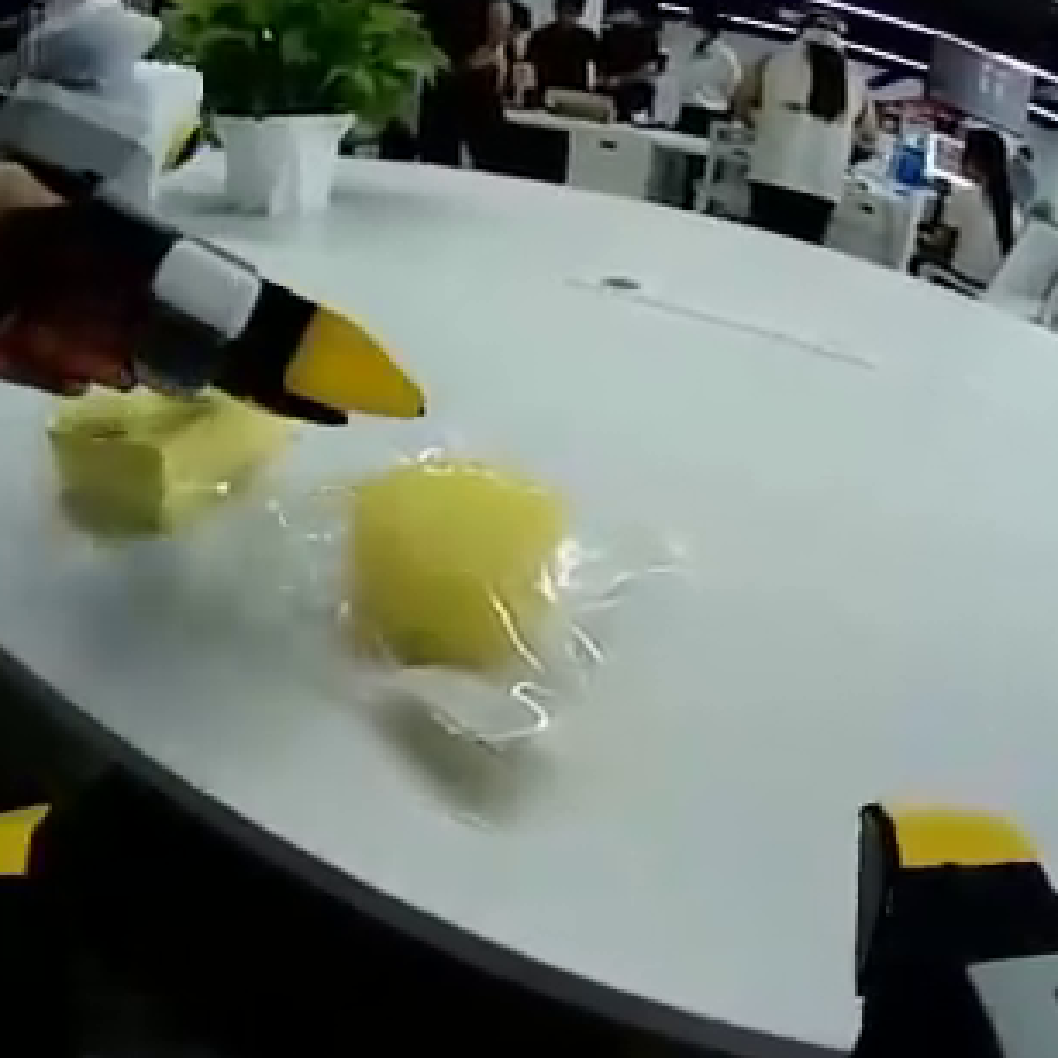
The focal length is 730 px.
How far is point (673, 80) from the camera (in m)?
3.859
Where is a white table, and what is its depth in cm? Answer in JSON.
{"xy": [925, 584], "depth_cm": 30.5}
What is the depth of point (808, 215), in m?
2.387
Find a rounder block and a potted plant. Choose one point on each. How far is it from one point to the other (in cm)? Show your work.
Rounder block: pixel (460, 556), depth ~ 24.0 cm
Potted plant: pixel (294, 60), depth ~ 68.3 cm
Offset across the image ~ 53.8 cm
Depth offset = 68.3 - 24.0 = 44.3 cm
Distance = sqrt(offset across the image**2 + depth offset**2) = sqrt(53.8**2 + 44.3**2) = 69.7 cm
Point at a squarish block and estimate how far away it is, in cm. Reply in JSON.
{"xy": [149, 460], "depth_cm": 28.2}
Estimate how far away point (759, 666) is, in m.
0.256
